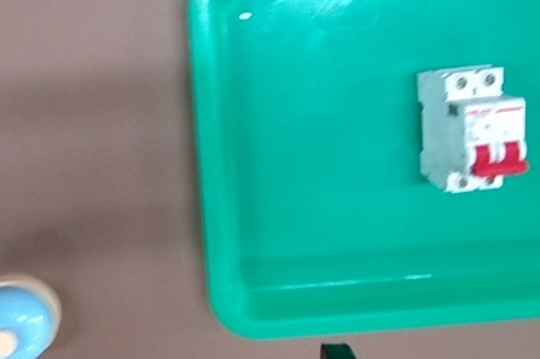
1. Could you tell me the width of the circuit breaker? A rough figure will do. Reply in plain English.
It's about 65 millimetres across.
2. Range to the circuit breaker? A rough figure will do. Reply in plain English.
Estimated at 330 millimetres.
